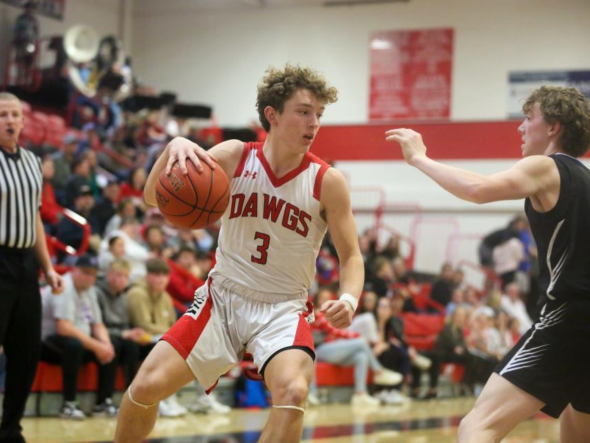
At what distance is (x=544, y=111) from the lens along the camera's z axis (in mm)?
3676

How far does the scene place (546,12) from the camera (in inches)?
711

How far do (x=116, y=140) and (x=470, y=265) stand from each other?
736cm

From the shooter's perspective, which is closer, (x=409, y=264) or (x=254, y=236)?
(x=254, y=236)

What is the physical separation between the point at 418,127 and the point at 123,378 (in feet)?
32.1

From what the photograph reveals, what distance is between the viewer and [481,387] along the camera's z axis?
11978mm

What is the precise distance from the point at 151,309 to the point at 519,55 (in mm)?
12447

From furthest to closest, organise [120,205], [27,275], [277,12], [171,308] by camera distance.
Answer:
[277,12], [120,205], [171,308], [27,275]

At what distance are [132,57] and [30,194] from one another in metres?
16.4

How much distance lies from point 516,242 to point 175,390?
11840 millimetres

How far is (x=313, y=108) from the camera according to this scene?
4.05 metres

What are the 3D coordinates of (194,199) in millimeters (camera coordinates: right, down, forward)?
(-449, -97, 3768)

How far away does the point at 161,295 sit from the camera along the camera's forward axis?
841cm

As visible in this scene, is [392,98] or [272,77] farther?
[392,98]

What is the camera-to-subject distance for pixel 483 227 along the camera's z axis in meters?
17.8

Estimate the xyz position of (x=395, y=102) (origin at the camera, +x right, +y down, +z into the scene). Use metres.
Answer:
(2.22, -2.61, 18.62)

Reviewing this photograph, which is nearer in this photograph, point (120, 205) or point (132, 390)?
point (132, 390)

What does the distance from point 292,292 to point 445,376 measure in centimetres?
844

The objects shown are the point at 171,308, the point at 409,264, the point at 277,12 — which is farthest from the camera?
the point at 277,12

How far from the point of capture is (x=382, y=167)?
1865 centimetres

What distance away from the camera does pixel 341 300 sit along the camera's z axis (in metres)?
3.71

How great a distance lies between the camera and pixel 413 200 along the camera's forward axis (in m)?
18.2

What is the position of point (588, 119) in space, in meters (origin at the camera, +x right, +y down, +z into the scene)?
(1.27, -0.44, 3.65)
